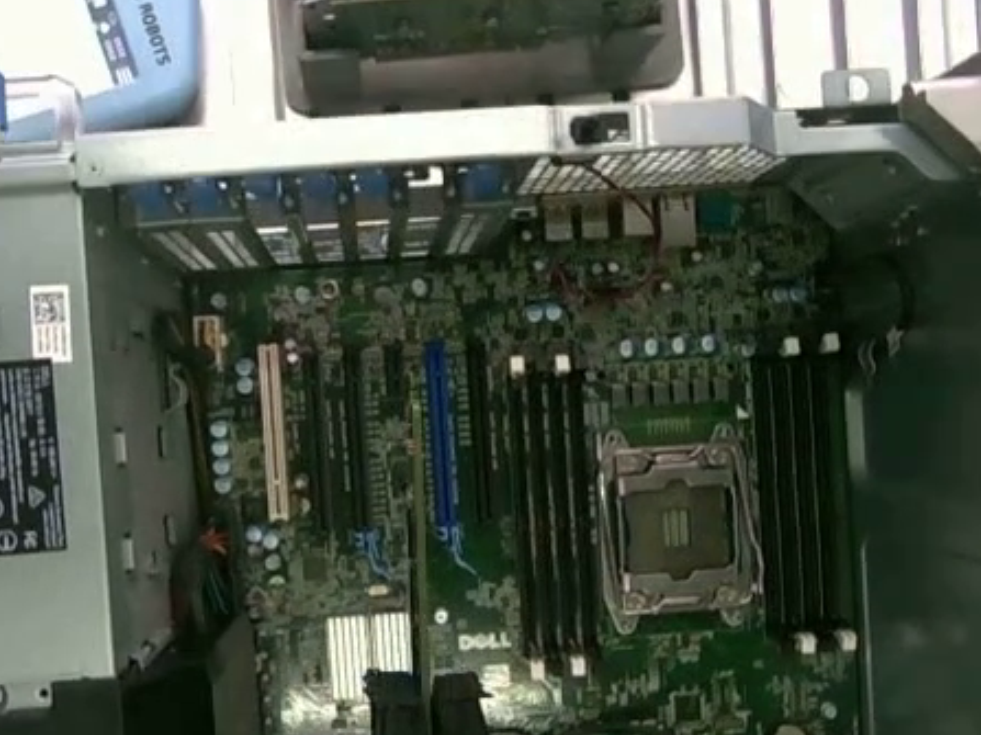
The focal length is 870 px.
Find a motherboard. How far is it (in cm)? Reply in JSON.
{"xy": [530, 464], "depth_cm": 43.6}
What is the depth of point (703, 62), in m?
0.462
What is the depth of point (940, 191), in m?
0.319
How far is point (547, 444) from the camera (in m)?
0.437
